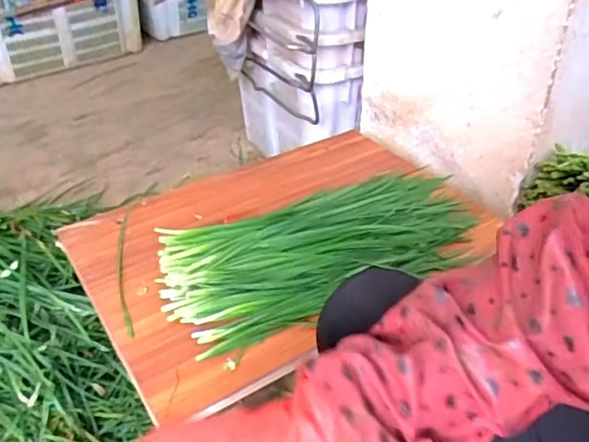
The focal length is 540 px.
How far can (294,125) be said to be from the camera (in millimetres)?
1181

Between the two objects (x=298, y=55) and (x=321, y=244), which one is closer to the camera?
(x=321, y=244)

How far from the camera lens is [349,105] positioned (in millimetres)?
1133

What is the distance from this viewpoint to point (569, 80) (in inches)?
30.61

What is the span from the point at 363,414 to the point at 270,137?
1.077 m

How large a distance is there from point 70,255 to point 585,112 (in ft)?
2.643

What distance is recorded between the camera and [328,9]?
3.197ft

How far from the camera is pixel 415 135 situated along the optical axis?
100.4 centimetres

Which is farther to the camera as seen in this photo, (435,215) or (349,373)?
(435,215)

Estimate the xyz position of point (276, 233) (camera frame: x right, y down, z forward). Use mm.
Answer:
(-22, 15, 667)

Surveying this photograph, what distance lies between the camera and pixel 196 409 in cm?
54.2

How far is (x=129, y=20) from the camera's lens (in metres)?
1.841

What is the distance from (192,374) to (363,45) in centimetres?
75.5

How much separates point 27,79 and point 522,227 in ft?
5.915

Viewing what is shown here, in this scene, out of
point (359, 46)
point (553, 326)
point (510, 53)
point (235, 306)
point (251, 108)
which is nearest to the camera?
point (553, 326)

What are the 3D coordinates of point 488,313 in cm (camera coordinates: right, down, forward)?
(11.4, 5.4, 31.9)

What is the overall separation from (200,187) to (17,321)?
12.60 inches

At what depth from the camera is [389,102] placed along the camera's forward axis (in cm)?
102.9

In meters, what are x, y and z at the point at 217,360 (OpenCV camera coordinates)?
(-0.083, 0.151, 0.585)

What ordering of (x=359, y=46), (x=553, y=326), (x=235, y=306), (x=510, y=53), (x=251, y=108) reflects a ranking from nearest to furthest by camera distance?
(x=553, y=326) → (x=235, y=306) → (x=510, y=53) → (x=359, y=46) → (x=251, y=108)

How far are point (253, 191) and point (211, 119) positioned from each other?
0.797 metres

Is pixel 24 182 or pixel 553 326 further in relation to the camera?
pixel 24 182

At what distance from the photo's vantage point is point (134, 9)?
5.856 feet
